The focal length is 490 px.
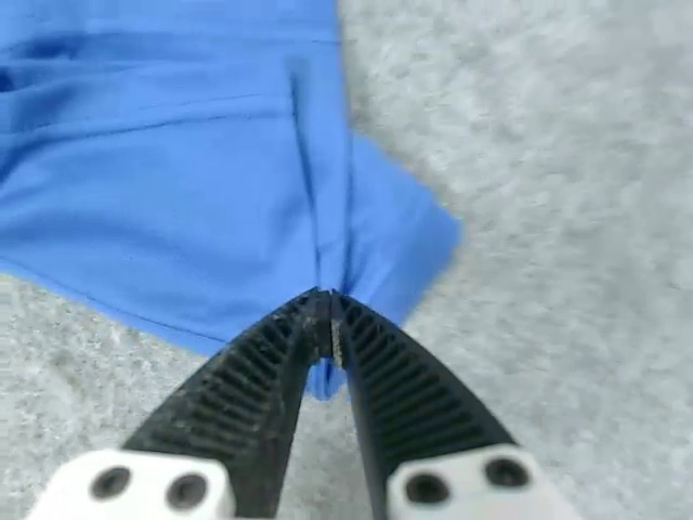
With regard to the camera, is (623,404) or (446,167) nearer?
(446,167)

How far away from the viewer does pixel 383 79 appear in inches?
7.39

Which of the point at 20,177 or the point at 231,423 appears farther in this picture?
the point at 20,177

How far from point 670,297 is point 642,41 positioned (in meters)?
0.116

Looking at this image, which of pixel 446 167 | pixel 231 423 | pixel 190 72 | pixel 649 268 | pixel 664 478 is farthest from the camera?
pixel 664 478

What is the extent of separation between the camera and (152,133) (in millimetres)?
180

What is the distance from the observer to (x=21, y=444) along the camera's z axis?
198 mm

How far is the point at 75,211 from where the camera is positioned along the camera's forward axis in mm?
180

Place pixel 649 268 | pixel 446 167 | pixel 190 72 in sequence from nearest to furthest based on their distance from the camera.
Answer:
pixel 190 72
pixel 446 167
pixel 649 268

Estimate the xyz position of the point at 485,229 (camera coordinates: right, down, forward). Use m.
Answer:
(0.061, -0.010, 0.208)

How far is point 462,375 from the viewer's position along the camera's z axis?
0.222m

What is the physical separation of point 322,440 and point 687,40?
0.755ft

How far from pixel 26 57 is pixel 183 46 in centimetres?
5.2

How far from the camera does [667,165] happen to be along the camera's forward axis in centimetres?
21.5

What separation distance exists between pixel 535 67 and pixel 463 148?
4.2 cm

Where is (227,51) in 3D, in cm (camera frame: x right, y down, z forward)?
(-4.0, -7.2, 17.7)

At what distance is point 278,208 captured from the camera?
7.36 inches

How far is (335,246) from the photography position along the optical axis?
18.9 centimetres

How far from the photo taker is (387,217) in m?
0.193

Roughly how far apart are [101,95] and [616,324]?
23.7cm

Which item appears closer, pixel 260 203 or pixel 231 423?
pixel 231 423

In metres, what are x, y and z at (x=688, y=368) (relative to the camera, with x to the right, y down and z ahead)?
(0.172, 0.057, 0.243)

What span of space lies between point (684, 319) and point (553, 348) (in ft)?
0.225
